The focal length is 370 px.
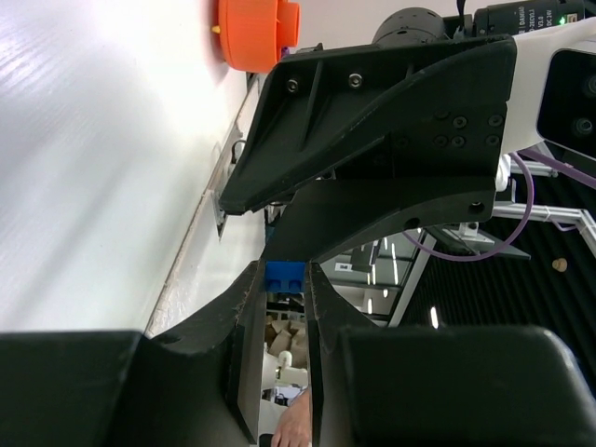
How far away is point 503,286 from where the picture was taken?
350.9 cm

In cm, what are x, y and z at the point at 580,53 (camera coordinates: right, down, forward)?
(10.9, -6.7, 14.2)

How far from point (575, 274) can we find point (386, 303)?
2734 mm

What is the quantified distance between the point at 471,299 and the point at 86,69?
4.307 m

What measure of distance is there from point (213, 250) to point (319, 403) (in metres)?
0.591

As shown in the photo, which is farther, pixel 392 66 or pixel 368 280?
pixel 368 280

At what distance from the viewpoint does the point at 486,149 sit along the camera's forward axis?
168 mm

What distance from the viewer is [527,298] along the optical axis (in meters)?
3.181

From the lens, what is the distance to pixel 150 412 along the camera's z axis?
0.147 ft

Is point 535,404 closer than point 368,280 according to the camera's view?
Yes

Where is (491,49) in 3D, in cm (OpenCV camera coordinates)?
(6.9, -6.4, 13.2)

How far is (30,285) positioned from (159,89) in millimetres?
237

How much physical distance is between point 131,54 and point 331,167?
277mm

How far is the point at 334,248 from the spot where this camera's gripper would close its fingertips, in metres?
0.029

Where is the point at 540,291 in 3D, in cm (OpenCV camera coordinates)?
(202.3, 56.7, 305.9)

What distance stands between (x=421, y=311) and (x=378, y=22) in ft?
15.228

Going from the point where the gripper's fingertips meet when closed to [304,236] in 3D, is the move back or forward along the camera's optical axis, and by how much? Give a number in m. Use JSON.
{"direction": "forward", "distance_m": 0.022}

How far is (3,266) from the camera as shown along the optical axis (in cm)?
20.9

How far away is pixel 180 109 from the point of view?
1.449 feet

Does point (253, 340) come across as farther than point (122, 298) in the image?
No

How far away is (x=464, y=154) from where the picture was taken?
174mm

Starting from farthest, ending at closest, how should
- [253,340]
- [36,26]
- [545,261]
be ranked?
[545,261] → [36,26] → [253,340]

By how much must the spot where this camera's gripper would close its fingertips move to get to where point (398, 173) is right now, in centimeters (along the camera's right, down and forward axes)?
(5.7, -4.5, 4.2)

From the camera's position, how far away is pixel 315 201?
0.620 ft

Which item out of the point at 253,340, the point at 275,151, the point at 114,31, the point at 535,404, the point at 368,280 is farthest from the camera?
the point at 368,280

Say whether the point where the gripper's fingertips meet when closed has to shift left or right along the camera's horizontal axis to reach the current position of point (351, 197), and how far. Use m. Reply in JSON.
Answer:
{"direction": "right", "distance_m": 0.032}

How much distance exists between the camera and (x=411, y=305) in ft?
16.958
